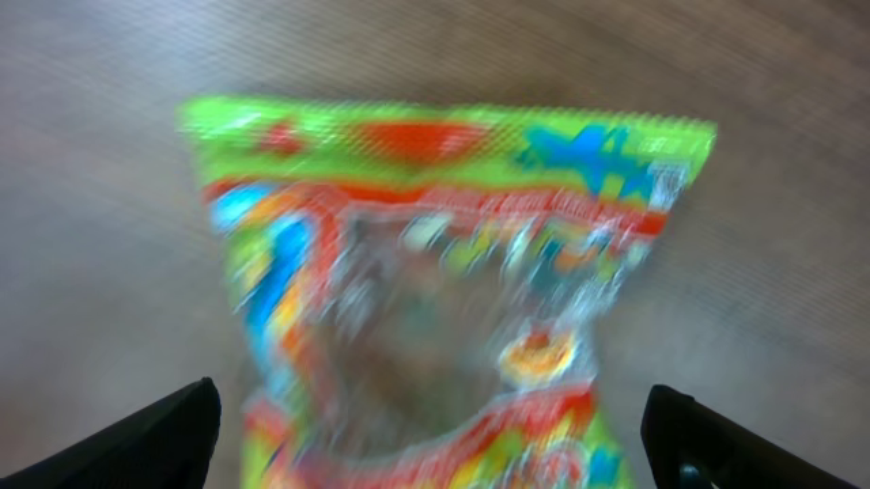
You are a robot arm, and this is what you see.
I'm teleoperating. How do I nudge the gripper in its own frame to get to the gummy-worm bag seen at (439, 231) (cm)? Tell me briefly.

0.3 cm right, 1.4 cm up and 6.2 cm forward.

